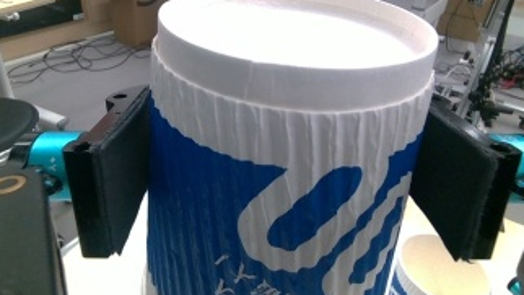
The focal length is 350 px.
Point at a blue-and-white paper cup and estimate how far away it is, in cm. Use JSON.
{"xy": [292, 75], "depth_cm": 5.9}
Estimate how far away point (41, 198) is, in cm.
6.1
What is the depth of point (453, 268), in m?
0.341
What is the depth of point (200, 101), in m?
0.065
